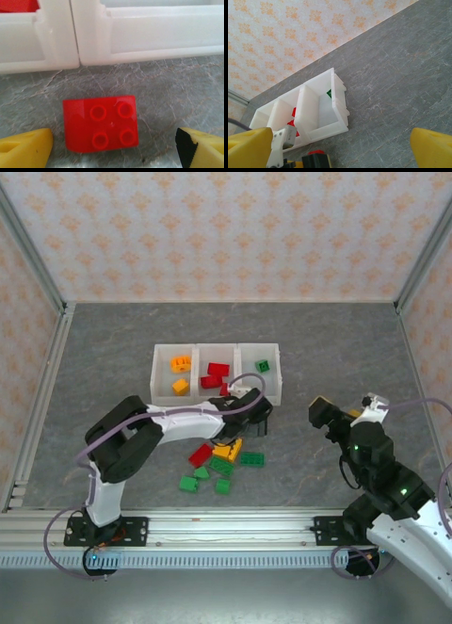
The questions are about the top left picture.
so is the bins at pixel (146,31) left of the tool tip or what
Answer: no
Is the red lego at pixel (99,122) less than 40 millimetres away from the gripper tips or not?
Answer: yes
